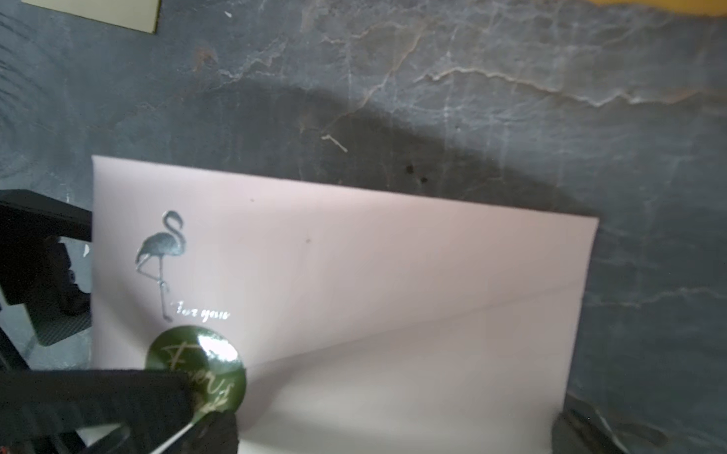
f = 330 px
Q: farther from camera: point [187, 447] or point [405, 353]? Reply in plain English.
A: Point [405, 353] sits farther back.
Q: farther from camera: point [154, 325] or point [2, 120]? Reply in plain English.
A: Point [2, 120] sits farther back.
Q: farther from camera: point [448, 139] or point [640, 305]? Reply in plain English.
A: Point [448, 139] sits farther back.
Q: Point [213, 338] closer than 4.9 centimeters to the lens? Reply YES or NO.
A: NO
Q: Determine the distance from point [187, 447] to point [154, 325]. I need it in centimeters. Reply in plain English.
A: Somewhere around 3.9 centimeters.
